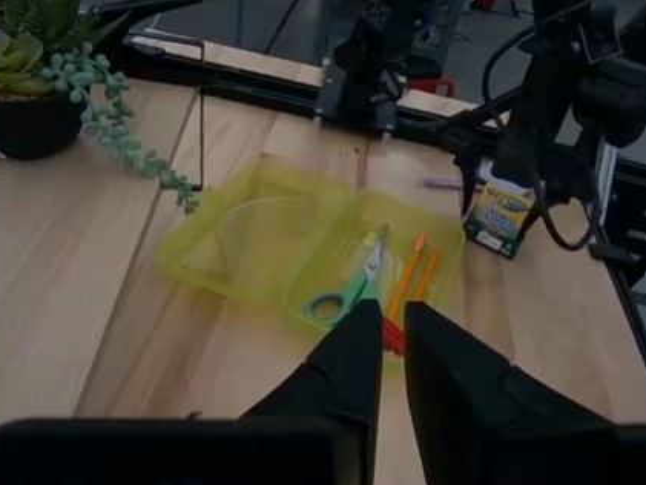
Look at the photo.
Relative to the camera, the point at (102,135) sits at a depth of 0.36 m.
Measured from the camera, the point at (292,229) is 0.58 m away.
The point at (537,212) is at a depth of 0.57 m.
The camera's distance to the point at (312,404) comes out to 0.06 m.
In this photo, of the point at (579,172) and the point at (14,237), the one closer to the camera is the point at (14,237).
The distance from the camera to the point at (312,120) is 0.78 m.
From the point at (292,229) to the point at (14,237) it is 0.31 m.
